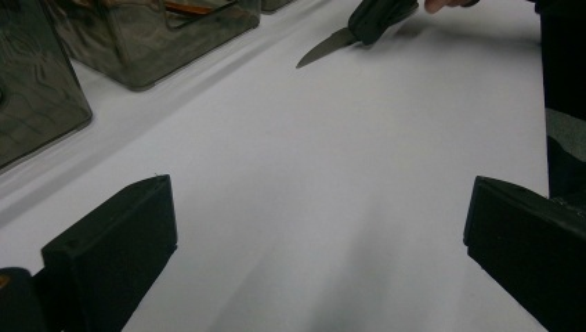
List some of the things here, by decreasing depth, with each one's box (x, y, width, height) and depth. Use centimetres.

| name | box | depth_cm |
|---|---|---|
| clear plastic bin | [46, 0, 214, 90] | 18.6 |
| clear plastic bin | [0, 0, 91, 169] | 15.5 |

